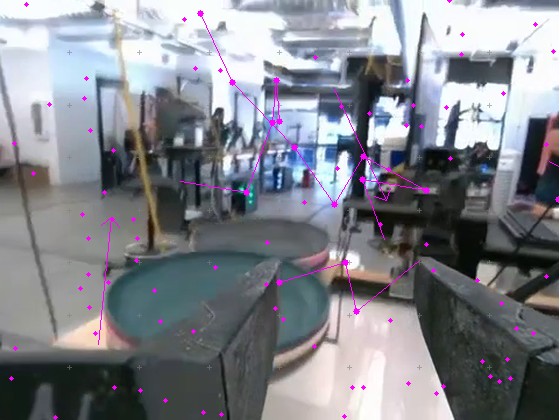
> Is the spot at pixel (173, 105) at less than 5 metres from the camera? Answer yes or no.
Yes
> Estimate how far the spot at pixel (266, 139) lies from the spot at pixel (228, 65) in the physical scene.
1.06 metres
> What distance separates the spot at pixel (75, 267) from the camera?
2.80 metres
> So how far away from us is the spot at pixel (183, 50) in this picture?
4.97 metres
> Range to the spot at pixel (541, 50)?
4.20 metres
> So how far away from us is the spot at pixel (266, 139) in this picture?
4.95 metres
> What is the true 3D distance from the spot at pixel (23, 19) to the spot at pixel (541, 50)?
6.24 metres
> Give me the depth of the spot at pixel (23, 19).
4.83 metres
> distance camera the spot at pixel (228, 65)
4.94 metres
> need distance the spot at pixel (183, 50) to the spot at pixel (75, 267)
3.28 metres
